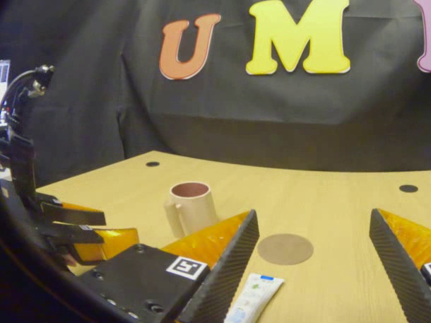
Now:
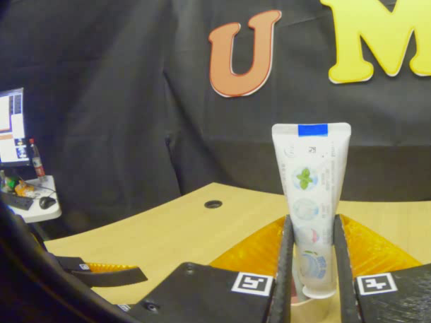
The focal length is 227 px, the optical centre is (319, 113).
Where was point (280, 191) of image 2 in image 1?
[203, 157]
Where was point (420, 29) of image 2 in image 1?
[314, 38]
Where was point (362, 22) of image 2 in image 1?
[274, 30]
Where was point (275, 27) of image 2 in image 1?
[214, 28]
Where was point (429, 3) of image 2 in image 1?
[326, 18]
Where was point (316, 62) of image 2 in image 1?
[238, 57]
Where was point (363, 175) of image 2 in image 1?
[263, 145]
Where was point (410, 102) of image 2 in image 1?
[301, 91]
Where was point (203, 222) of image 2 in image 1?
[145, 174]
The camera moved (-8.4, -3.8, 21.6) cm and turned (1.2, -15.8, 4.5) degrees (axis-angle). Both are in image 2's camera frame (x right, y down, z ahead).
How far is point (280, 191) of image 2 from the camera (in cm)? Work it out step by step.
Match in image 1: (203, 157)
Lens distortion: too large to triangulate
Estimated depth: about 64.1 cm
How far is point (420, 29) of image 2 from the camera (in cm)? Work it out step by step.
Match in image 1: (314, 38)
Lens distortion: too large to triangulate
Estimated depth: about 46.9 cm
